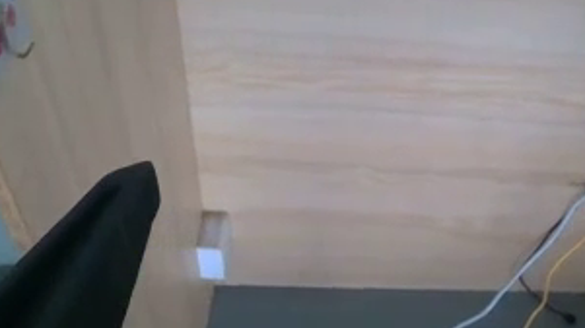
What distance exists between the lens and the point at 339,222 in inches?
42.51

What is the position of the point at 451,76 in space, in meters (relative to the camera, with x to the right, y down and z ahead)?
(0.218, -0.116, 0.882)

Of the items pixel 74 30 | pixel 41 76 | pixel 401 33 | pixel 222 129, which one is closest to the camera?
pixel 41 76

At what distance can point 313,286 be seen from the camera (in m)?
1.20

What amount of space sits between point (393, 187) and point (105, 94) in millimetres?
572

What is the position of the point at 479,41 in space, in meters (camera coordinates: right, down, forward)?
(0.245, -0.157, 0.846)

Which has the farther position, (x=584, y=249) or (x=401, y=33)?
(x=584, y=249)

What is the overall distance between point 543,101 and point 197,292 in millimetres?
596

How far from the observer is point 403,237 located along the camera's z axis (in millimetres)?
1106

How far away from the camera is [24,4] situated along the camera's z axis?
397 mm

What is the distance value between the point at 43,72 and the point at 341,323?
0.83 meters

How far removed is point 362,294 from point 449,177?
0.31 meters

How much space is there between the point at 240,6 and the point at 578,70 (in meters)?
0.46

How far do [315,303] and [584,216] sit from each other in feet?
1.61

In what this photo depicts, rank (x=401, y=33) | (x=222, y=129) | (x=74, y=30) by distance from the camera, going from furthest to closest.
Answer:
(x=222, y=129) > (x=401, y=33) > (x=74, y=30)

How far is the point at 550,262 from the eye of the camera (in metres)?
1.14

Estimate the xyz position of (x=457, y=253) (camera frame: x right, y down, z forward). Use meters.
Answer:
(0.296, 0.162, 1.135)

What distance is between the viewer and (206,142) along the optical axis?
0.97 metres

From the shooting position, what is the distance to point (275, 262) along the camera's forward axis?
1.15m

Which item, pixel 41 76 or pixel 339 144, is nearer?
pixel 41 76

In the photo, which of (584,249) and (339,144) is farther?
(584,249)

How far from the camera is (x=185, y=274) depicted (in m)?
0.94

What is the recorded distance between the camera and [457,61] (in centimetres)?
86.5
